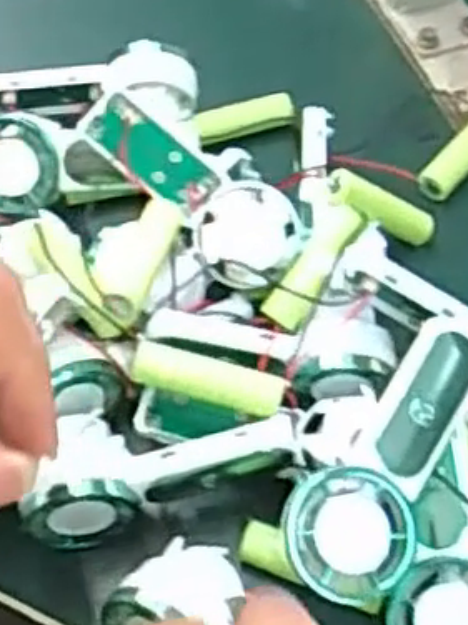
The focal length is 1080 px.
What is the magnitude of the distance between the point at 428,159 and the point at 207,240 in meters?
0.129

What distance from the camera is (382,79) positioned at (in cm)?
50.4

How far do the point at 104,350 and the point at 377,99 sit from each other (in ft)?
0.626

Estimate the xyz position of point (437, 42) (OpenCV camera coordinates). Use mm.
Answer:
(101, -135, 526)

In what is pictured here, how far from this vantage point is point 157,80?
0.471 m

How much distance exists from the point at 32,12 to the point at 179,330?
24.5 cm

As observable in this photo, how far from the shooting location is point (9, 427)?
294 millimetres

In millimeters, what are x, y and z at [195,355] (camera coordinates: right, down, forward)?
(-13, 15, 376)

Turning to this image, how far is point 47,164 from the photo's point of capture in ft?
1.424

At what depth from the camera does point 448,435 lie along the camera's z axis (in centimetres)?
35.5

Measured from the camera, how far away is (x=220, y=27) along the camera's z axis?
1.740ft

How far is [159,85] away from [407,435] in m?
0.205

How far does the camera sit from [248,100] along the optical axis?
488 millimetres

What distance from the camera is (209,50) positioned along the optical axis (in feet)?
1.697

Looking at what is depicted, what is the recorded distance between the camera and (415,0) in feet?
1.758

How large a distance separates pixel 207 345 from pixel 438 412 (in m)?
0.083

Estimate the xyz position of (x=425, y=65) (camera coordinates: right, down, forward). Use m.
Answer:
(0.095, -0.122, 0.523)
